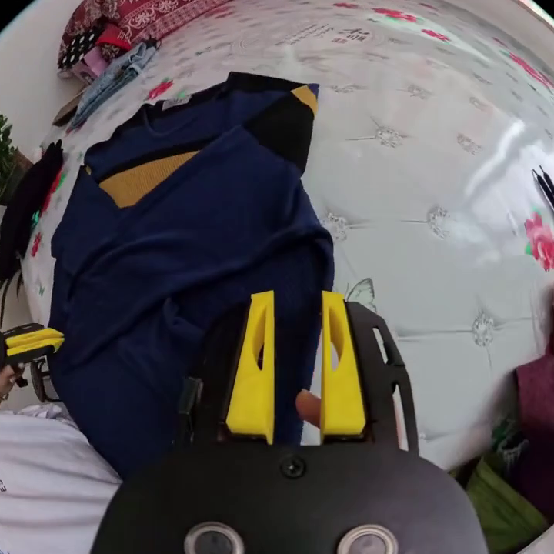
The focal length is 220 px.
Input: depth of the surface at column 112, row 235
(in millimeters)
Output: ~285 mm.
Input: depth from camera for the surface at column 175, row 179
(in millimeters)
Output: ~275 mm.
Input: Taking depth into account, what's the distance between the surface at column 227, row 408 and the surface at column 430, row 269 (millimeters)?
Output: ~220 mm.
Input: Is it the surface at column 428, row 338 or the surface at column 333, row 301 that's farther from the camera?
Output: The surface at column 428, row 338.
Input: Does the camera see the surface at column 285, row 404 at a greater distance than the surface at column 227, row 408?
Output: Yes.
